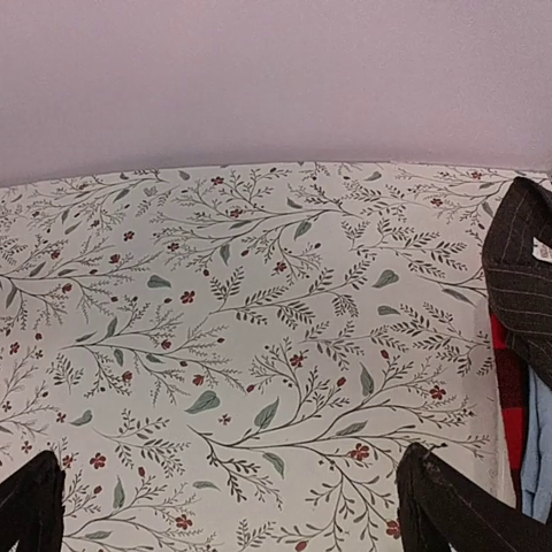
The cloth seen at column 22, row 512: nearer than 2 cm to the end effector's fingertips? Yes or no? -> No.
